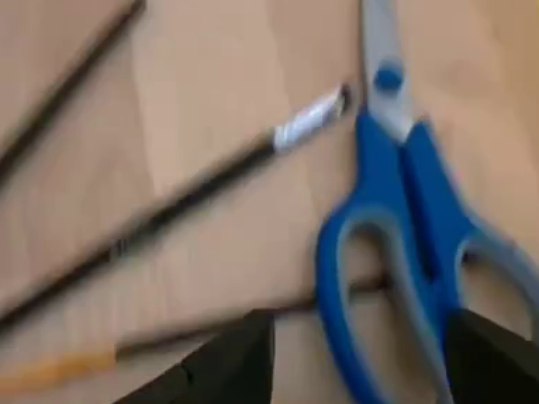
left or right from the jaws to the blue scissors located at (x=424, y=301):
Right.
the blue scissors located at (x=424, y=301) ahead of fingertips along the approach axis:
24 mm.
